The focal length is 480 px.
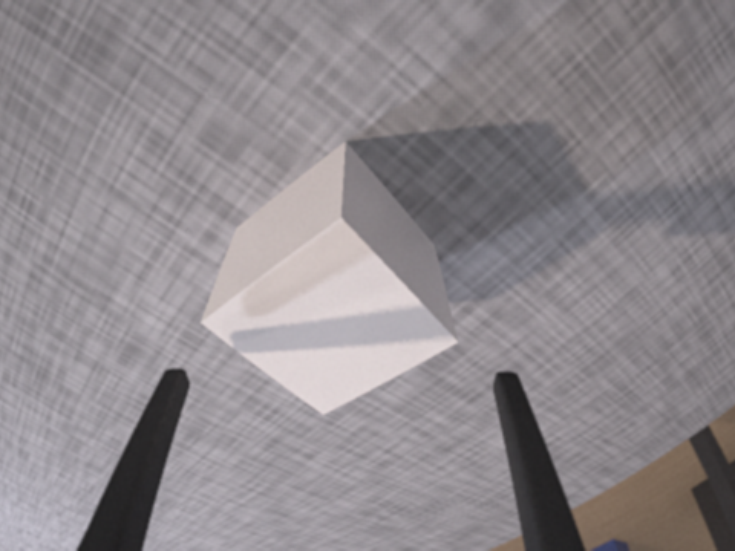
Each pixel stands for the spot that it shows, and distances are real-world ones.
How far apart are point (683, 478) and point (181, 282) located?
8.055 ft

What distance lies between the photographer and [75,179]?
16.3cm

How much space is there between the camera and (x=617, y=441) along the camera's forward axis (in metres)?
0.278

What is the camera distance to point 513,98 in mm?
151

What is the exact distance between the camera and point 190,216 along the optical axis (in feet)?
0.576

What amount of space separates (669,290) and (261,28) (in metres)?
0.210

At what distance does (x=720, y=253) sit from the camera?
190 millimetres

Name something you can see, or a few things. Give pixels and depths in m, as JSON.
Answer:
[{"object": "block", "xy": [331, 286], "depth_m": 0.129}]

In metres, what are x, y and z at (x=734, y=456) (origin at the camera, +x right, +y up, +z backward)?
(1.782, -0.890, -1.763)

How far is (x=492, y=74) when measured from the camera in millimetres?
147

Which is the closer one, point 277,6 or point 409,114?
point 277,6

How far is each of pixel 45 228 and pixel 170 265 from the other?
0.061m

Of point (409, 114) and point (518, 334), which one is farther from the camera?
point (518, 334)

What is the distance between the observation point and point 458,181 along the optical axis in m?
0.170

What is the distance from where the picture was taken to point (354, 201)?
0.132 metres

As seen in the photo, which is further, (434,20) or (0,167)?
(0,167)

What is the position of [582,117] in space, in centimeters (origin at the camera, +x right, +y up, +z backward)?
(7.7, 5.7, -15.5)

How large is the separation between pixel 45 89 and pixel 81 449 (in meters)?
0.238
